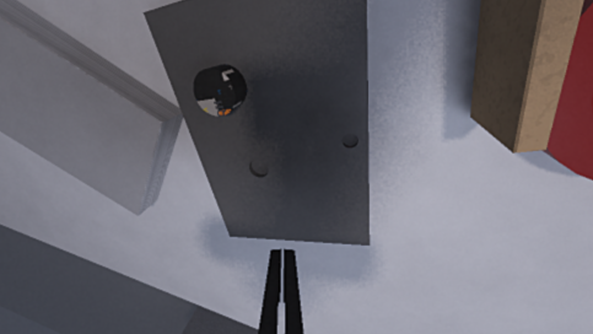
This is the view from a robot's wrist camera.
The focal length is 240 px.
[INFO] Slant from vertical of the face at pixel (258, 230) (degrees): 90
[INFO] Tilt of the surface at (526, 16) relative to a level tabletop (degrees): 90
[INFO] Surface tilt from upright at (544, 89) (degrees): 90
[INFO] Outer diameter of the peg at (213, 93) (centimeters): 2.7
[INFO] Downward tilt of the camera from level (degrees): 58
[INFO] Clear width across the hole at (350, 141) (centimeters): 1.0
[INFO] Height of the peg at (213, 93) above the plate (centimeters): 1.8
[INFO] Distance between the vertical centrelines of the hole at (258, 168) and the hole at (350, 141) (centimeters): 7.0
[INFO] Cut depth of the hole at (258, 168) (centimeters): 0.5
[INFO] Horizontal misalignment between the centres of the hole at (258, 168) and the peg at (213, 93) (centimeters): 6.1
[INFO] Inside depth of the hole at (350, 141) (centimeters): 0.4
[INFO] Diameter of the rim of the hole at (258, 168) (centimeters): 1.5
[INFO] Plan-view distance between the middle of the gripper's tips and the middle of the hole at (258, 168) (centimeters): 3.9
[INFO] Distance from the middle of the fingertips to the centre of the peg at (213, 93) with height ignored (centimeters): 9.2
